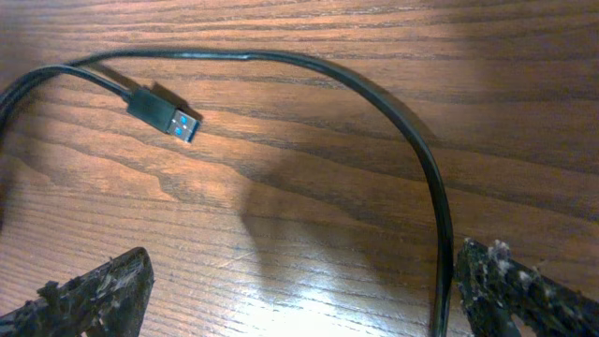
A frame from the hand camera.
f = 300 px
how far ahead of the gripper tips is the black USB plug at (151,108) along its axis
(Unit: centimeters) Approximately 8.2 centimeters.
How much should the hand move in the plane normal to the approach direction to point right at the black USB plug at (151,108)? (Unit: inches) Left: 3.0 inches, then up: 1.3 inches.
